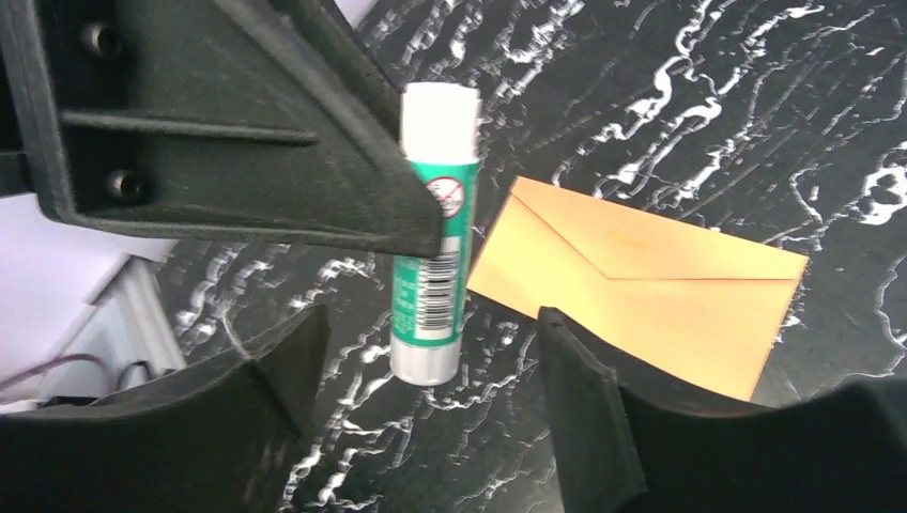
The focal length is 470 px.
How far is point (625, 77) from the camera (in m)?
0.402
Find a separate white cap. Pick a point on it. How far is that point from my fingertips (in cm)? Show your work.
Where the fingertips would meet: pixel (429, 316), depth ≈ 14.9 cm
Separate white cap: pixel (442, 106), depth ≈ 9.7 cm
Forward = object depth - fingertip depth = 9.7 - 14.9 = -5.2 cm
Right of the fingertips ≈ 0.5 cm
Down from the fingertips ≈ -5.0 cm
Straight-line distance = √(forward² + right² + down²) = √((-5.2)² + 0.5² + (-5.0)²) = 7.2 cm
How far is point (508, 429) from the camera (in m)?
0.351
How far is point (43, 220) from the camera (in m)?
0.554
